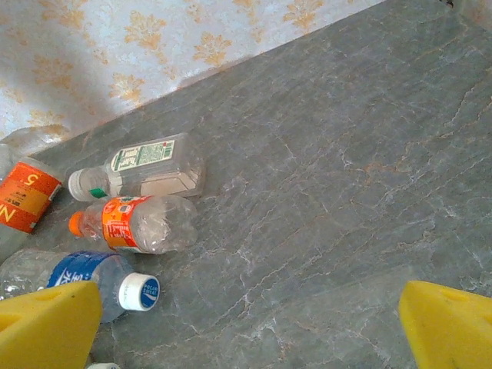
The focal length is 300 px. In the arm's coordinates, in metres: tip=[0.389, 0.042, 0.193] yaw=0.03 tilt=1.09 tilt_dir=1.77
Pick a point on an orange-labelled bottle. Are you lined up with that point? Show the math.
Orange-labelled bottle: at (24, 201)
Where the gripper would land if lowered straight down: (322, 351)
Offset right in the image ≈ -0.333 m
Offset up in the image ≈ 0.169 m
Image right, in the arm's axes = (cos(yaw), sin(yaw)) = (cos(0.03), sin(0.03)) = (1.000, 0.030)
Image up, in the arm's axes = (-sin(yaw), cos(yaw)) = (-0.030, 1.000)
Move = offset right × image right + offset up × image up = -0.333 × (1.000, 0.030) + 0.169 × (-0.030, 1.000) = (-0.338, 0.159) m
Goal = tip + move = (0.389, 0.042) + (-0.338, 0.159) = (0.051, 0.201) m
Distance to move = √((-0.338)² + 0.159²) = 0.374 m
Lined up (within 0.02 m)? 0.374 ≥ 0.02, so no
